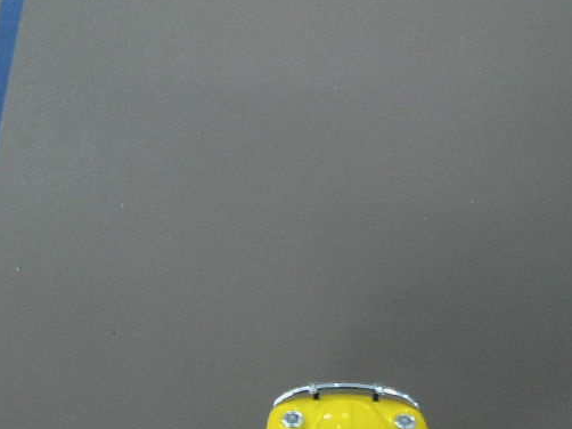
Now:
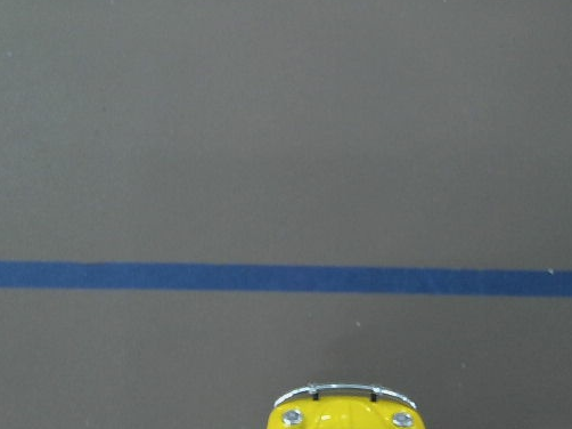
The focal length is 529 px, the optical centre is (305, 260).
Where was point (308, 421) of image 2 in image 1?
moved
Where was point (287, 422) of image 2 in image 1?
moved
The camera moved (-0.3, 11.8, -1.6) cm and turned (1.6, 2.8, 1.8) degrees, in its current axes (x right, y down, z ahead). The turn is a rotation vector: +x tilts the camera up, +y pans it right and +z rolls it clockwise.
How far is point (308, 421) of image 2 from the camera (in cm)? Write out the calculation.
Same point in image 1: it moved, so can't triangulate
Depth by eye ≈ 14.6 cm
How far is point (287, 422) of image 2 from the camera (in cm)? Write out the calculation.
Same point in image 1: it moved, so can't triangulate
Depth by eye ≈ 14.8 cm
